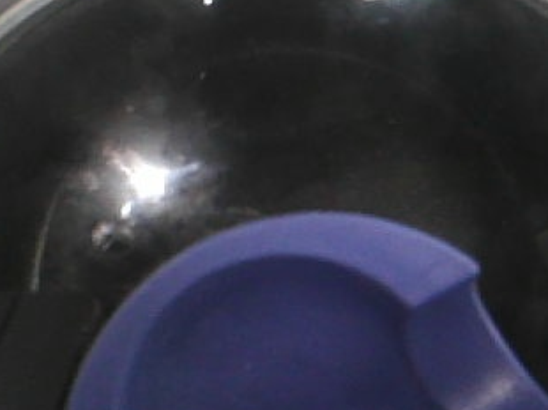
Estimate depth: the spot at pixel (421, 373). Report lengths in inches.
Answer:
3.5in
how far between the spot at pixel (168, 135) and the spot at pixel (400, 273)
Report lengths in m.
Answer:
0.103m
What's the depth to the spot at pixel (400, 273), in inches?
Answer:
3.6in
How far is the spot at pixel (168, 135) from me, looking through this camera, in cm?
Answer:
18.5cm
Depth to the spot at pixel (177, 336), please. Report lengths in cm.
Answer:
9.2cm
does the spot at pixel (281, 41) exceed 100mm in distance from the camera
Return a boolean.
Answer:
true
